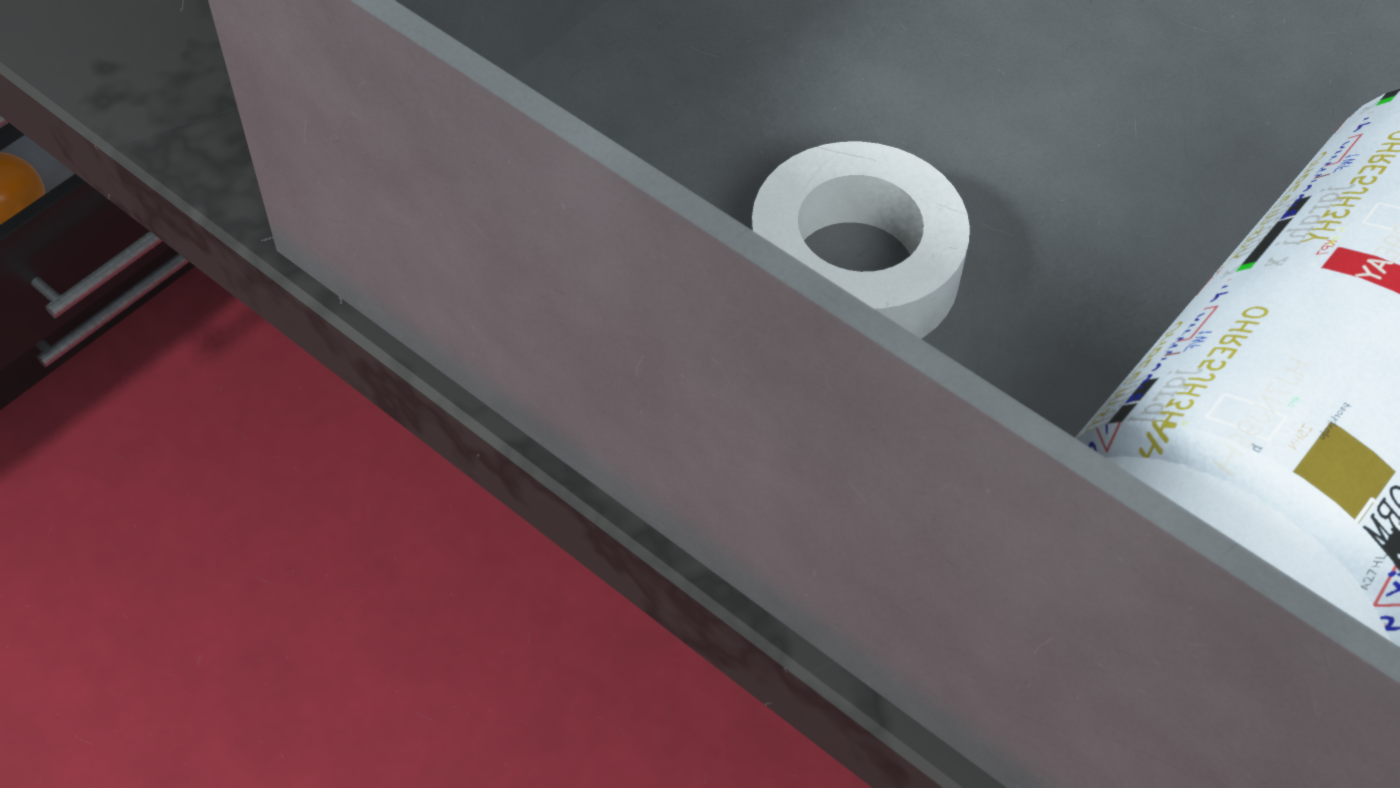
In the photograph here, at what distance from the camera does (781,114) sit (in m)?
0.501

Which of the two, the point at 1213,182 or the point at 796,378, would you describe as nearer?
the point at 796,378

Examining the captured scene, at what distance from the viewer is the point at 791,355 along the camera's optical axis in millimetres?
333

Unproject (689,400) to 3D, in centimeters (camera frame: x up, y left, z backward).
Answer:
(-0.1, 0.2, -37.2)

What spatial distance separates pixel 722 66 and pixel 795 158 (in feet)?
0.190

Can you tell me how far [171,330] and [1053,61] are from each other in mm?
1123

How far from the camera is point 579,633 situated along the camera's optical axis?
134.5cm

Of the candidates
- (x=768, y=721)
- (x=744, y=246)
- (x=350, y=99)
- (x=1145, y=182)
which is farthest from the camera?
(x=768, y=721)

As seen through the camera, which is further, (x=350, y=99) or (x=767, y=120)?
(x=767, y=120)

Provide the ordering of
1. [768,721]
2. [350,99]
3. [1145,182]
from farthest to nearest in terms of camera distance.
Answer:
[768,721] > [1145,182] > [350,99]

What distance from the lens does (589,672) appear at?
1.327 meters

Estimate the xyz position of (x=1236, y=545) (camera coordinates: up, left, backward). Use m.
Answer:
(-0.024, -0.087, -0.289)

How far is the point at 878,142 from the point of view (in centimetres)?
49.5

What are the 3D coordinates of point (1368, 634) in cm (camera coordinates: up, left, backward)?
(-3.8, -10.5, -28.1)

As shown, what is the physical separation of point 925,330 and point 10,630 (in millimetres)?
1068

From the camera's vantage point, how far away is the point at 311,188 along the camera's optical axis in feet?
1.413

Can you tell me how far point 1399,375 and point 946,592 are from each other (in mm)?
98

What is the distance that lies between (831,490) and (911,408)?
44 mm

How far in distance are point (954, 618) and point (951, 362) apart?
7.0 centimetres

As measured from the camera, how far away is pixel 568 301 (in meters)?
0.379

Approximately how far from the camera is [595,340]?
15.07 inches

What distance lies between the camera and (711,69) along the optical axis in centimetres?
51.0

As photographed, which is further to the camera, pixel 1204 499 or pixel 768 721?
pixel 768 721
